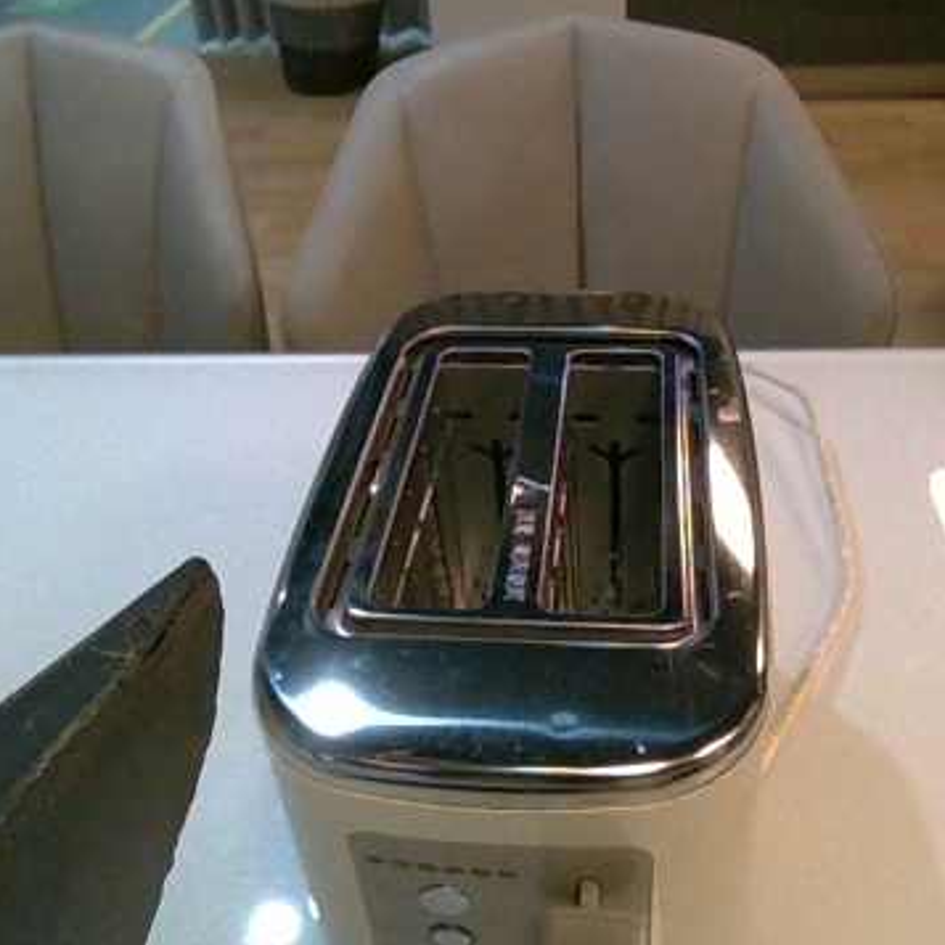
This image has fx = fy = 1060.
### What horizontal-and-vertical displacement aligns the gripper with the lever located at column 586, row 935? Reply in plain English.
0.3cm to the left and 20.6cm down in the gripper's own frame.

